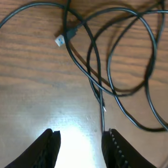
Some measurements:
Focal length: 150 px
Q1. How far left/right must the TCP travel to sit in line with the small plug @ (71,33)?
A1. 1.4 cm to the left.

Q2. As the gripper's camera sees it, which way, up or down, to aim at the small plug @ (71,33)?
A2. Up.

Q3. From the camera, how far is the small plug @ (71,33)?
A3. 21.0 cm.

